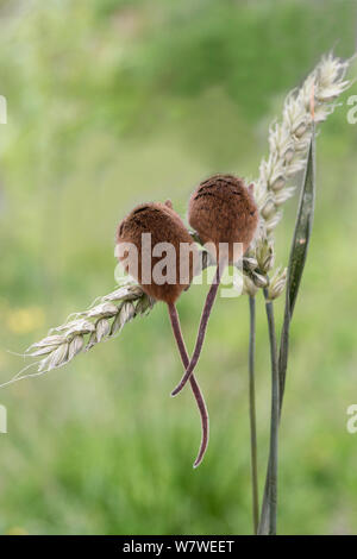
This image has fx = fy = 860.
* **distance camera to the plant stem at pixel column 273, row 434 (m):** 0.362
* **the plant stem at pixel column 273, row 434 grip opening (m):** 0.003
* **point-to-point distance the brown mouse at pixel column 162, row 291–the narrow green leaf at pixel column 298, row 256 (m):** 0.068
